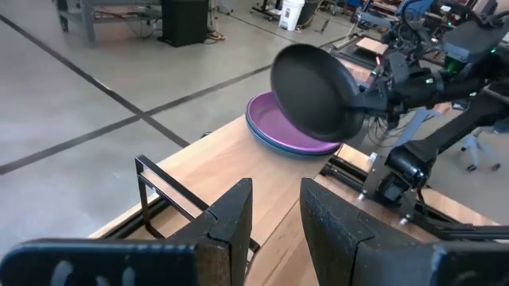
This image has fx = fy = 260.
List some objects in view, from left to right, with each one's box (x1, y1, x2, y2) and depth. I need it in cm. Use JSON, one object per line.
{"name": "gray metal workbench", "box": [53, 0, 161, 43], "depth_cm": 286.0}
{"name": "black metal rack", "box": [100, 155, 260, 253], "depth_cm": 45.5}
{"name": "black box", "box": [159, 0, 209, 47], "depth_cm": 350.3}
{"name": "blue plate", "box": [246, 115, 337, 157], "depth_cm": 45.3}
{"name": "purple plate", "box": [247, 91, 340, 154], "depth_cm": 52.8}
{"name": "blue plate", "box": [247, 120, 330, 160], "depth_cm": 44.6}
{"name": "black metal rack", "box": [321, 156, 509, 241], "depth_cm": 60.6}

